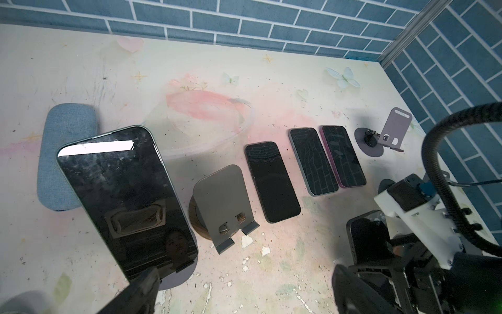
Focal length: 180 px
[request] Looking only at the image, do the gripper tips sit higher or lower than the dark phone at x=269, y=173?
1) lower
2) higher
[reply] 1)
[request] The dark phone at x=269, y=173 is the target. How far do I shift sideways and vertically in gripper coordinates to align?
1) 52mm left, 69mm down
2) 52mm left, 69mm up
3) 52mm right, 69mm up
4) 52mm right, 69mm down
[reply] 4)
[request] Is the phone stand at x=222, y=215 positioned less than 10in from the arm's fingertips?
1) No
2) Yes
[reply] 2)
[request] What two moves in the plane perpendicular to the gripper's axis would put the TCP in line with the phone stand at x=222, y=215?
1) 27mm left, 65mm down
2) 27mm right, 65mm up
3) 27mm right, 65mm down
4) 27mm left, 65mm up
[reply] 1)
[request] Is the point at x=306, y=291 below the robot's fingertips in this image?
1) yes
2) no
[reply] 1)
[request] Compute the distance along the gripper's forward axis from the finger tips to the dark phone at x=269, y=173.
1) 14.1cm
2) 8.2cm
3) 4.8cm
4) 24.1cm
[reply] 4)
